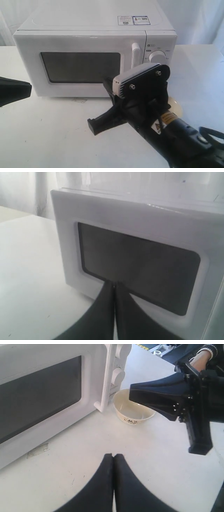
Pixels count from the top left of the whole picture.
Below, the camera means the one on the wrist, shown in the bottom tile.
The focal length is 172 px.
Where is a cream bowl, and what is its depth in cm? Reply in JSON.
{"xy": [134, 410], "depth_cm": 53.1}
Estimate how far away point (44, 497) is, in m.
0.338
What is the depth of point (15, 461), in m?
0.380
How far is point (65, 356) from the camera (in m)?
0.269
